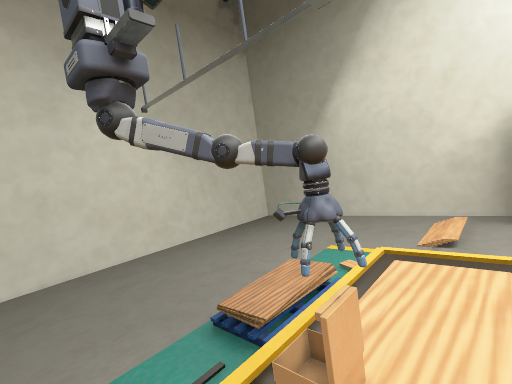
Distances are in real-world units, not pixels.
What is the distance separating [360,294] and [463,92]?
549.2 cm

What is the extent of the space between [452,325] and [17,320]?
14.528ft

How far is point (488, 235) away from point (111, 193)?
20.826ft

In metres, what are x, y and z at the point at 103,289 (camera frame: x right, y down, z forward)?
(-2.234, 1.429, 3.906)

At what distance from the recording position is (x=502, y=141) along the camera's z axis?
15.148ft

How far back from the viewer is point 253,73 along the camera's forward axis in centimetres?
809.0

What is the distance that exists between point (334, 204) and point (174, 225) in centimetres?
593.2

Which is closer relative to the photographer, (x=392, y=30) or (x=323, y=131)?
(x=392, y=30)

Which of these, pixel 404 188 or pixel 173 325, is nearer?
pixel 173 325

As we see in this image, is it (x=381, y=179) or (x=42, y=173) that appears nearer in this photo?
(x=42, y=173)

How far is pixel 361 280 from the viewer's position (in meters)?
1.276

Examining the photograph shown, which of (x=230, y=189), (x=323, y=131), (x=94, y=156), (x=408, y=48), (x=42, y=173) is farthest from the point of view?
(x=230, y=189)

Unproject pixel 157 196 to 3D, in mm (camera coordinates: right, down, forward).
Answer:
(-2163, 99, 5855)

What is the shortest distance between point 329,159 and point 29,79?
20.323 feet

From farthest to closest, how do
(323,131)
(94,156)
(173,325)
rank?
(323,131), (94,156), (173,325)

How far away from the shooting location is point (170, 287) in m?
3.615

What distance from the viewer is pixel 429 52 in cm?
512.3

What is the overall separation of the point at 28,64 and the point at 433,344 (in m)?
6.113

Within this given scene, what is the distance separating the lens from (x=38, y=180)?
437.9cm

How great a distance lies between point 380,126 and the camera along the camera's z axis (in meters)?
5.900

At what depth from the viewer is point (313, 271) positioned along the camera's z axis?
109.80 inches

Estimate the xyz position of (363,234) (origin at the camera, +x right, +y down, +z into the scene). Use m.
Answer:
(1.950, 0.771, 4.837)

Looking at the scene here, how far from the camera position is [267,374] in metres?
0.766
